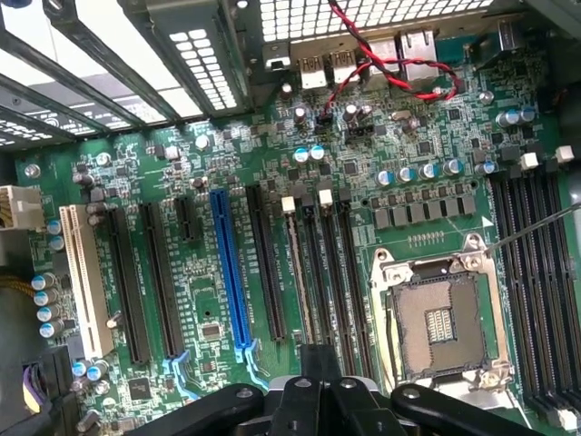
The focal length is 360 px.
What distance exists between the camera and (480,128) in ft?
0.698

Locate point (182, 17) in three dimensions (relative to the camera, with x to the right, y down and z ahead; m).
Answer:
(-0.032, -0.061, 0.106)

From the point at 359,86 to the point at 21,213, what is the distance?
20.0 cm

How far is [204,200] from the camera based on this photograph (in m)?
0.211

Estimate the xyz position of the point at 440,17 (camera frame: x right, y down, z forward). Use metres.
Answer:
(0.075, -0.101, 0.175)

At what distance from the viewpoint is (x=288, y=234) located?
21.1cm

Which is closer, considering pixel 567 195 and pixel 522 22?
pixel 522 22

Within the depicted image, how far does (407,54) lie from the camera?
0.594ft

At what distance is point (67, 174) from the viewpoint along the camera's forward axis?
20.8 centimetres

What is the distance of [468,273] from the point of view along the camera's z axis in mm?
210

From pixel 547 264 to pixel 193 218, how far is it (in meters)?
0.211

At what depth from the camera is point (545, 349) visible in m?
0.212

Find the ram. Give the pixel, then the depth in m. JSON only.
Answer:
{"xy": [299, 272], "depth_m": 0.210}

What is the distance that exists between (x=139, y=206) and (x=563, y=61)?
0.255 meters

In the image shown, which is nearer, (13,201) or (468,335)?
(13,201)

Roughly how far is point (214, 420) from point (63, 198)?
0.181 metres

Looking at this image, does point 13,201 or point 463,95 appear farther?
point 463,95

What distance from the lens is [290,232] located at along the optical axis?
0.208 metres
